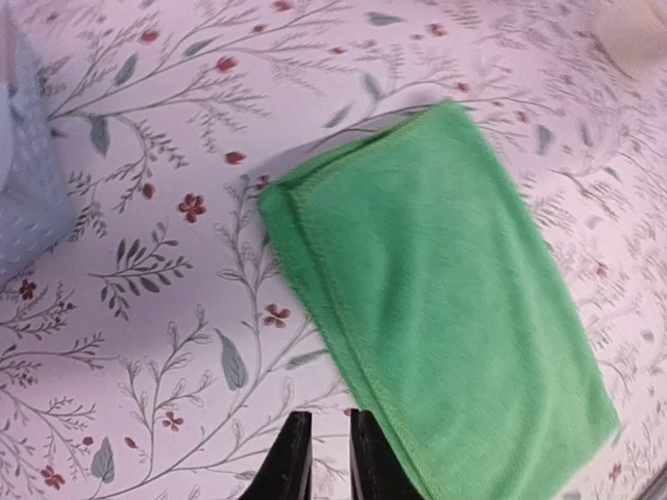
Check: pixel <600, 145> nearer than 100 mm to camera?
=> nope
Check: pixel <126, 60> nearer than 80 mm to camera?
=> nope
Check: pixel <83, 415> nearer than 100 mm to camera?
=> nope
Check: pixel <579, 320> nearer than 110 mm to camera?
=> nope
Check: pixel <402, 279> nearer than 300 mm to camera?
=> yep
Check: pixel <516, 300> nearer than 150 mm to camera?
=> nope
